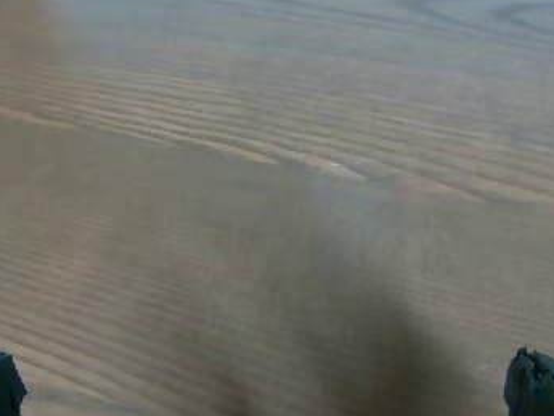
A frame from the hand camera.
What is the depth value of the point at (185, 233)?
approx. 12.7 inches
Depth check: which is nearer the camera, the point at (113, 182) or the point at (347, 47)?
the point at (113, 182)
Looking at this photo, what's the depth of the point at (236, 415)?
approx. 9.8 inches
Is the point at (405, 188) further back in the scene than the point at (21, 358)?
yes
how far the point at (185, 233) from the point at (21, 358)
approx. 4.5 inches
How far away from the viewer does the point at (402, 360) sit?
approx. 10.5 inches
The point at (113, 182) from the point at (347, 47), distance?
approx. 9.4 inches
